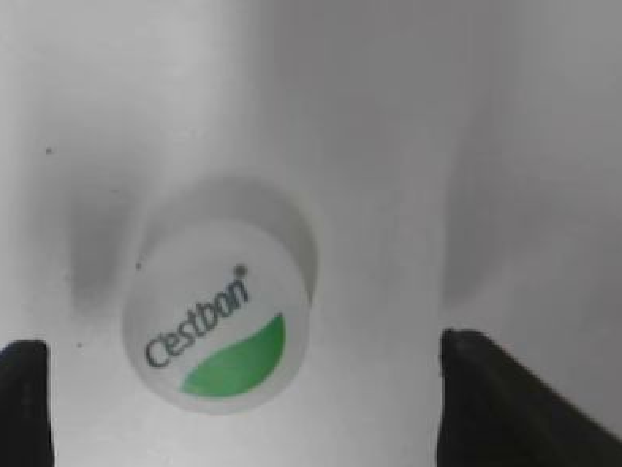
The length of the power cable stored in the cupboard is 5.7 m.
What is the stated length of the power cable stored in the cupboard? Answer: 5.7 m
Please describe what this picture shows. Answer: A white bottle cap printed with the word "C'estbon" and a green leaf-like shape rests on a pale surface, with dark gripper fingers visible at the lower edges.
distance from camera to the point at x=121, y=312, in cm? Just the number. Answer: 13.2
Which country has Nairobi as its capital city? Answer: Kenya
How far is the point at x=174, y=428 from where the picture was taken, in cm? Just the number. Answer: 14.0
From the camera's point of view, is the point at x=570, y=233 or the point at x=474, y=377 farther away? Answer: point at x=570, y=233
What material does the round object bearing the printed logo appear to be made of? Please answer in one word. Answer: Plastic
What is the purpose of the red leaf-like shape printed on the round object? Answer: The leaf-like shape is green rather than red, and it appears to be part of a printed logo.
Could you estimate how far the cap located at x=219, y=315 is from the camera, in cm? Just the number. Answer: 11.7
